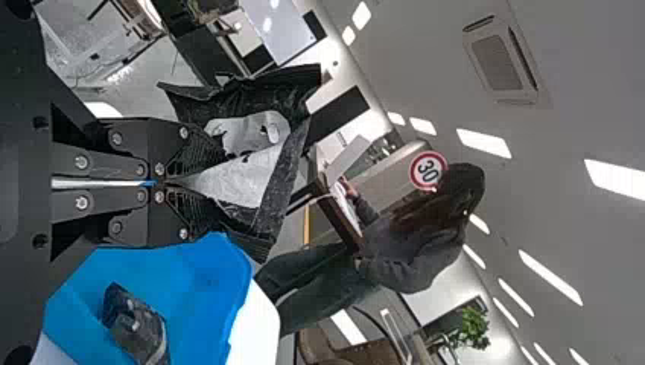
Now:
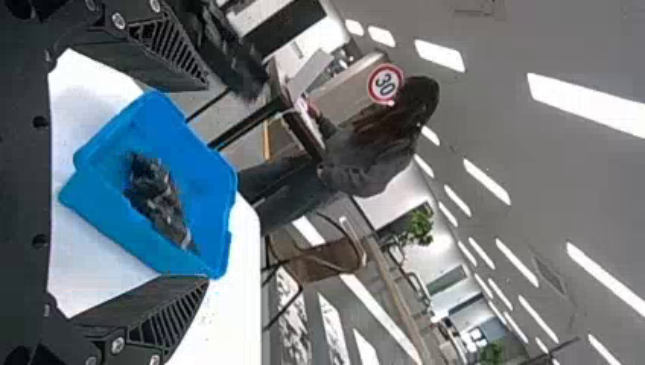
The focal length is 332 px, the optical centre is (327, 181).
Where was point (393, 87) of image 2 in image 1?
[436, 173]
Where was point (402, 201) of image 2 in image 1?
[450, 295]
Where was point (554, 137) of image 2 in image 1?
[628, 229]
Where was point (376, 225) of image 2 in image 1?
[423, 322]
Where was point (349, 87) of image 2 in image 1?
[391, 173]
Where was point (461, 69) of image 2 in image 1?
[508, 156]
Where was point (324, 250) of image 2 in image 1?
[361, 351]
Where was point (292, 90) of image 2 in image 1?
[329, 175]
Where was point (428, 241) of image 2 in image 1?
[483, 343]
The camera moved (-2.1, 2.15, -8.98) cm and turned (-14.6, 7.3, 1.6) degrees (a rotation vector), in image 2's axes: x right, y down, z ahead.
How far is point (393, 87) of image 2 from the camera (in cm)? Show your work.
Same point in image 1: (436, 173)
Lens distortion: small
Corrected for the turn = (436, 173) rotated by (14.6, -7.3, -1.6) degrees = (393, 85)
Disparity in y = 85 - 87 = -2 px, too small to triangulate
Estimated depth ≈ 395.5 cm
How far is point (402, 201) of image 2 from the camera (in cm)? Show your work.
Same point in image 1: (450, 295)
Lens distortion: small
Corrected for the turn = (450, 295) rotated by (14.6, -7.3, -1.6) degrees = (401, 201)
Disparity in x = 401 - 402 = -1 px, too small to triangulate
Estimated depth ≈ 966.6 cm
